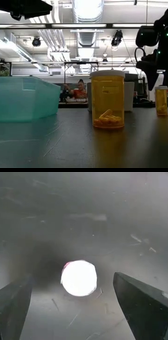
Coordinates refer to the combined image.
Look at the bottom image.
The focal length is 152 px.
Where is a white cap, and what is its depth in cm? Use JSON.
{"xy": [78, 279], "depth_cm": 10.5}
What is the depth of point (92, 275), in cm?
10.6
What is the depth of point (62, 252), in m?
0.17
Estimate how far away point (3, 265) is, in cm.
17.4
